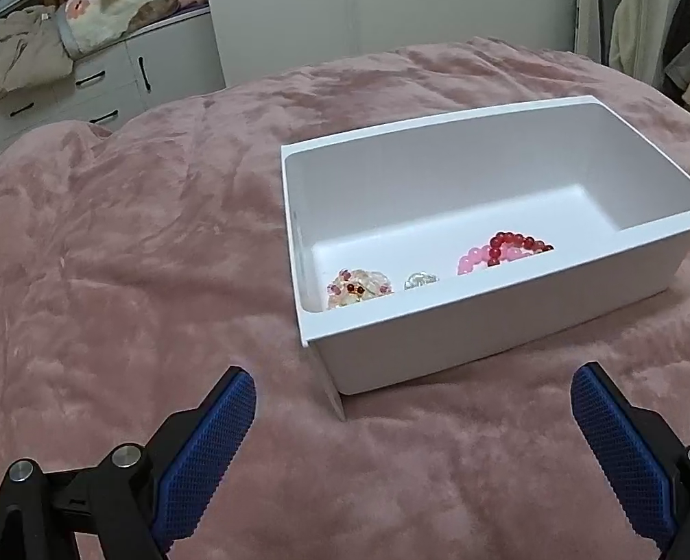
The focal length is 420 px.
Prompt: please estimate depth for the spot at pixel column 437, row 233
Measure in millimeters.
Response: About 365mm from the camera.

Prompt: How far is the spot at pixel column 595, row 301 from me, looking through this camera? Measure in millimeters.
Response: 251mm.

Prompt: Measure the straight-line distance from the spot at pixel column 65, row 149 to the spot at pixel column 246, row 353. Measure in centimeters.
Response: Roughly 49cm.

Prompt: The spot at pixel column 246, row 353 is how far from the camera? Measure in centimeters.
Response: Maybe 29cm.

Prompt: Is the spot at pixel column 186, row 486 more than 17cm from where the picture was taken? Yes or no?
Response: No

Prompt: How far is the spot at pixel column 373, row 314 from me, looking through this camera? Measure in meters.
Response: I'd say 0.20m.

